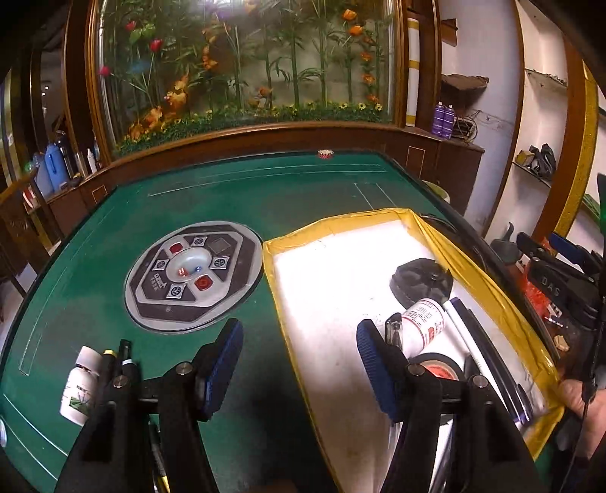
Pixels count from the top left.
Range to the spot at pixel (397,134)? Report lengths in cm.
approx. 110.4 cm
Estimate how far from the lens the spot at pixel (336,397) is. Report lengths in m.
approx. 0.152 m
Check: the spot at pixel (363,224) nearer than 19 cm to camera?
no
